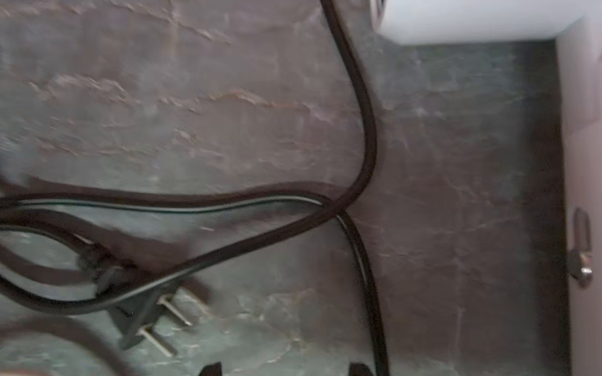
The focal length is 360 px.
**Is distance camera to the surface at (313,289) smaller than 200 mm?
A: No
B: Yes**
B

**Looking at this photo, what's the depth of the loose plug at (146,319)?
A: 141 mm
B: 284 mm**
A

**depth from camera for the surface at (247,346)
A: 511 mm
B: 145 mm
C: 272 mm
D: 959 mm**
B

